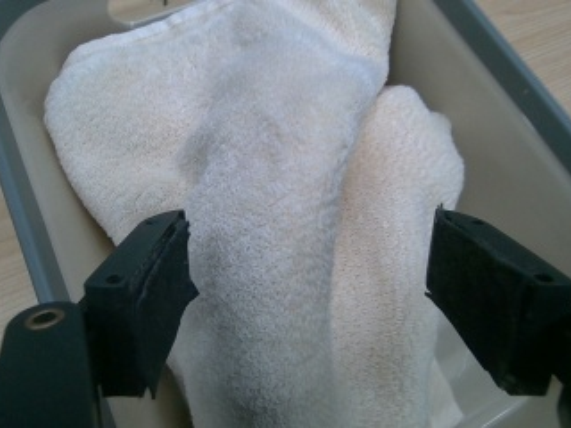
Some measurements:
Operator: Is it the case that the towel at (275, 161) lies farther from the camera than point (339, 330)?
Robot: no
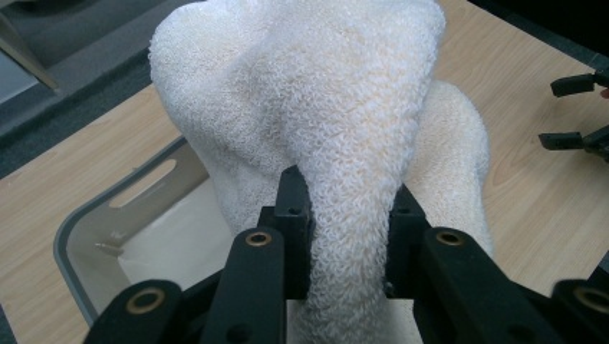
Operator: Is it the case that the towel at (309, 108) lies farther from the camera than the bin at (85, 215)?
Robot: no
